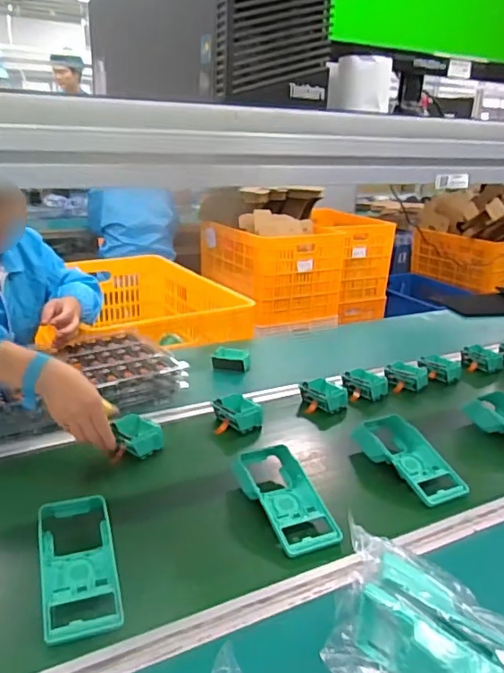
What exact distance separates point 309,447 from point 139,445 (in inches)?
10.97

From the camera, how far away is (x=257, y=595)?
1.964ft

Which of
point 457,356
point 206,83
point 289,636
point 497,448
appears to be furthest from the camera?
point 457,356

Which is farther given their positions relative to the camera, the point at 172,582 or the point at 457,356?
the point at 457,356

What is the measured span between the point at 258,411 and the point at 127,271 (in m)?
1.155

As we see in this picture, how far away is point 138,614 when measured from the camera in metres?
0.569

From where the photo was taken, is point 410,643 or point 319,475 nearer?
point 410,643

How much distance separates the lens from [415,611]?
0.484 m

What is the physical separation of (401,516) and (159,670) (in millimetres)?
412

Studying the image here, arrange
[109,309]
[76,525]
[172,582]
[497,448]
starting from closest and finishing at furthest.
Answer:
1. [172,582]
2. [76,525]
3. [497,448]
4. [109,309]

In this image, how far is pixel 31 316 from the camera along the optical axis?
3.996 feet

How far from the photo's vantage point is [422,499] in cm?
76.6

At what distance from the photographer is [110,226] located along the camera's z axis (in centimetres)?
271.7

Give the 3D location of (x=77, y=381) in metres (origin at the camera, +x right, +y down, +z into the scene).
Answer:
(-0.260, 0.067, 0.796)

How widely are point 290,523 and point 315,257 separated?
1.997 metres

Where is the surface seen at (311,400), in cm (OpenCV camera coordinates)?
(11.3, 12.4, 103.5)

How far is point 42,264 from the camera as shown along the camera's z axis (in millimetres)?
1244

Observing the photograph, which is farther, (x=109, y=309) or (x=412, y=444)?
(x=109, y=309)

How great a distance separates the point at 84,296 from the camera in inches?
50.16

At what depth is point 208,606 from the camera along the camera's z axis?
595mm

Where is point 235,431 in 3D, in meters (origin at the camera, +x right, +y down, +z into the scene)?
(-0.029, 0.167, 0.944)

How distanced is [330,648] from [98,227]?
2.509 meters

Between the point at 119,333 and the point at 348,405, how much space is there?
1.738ft
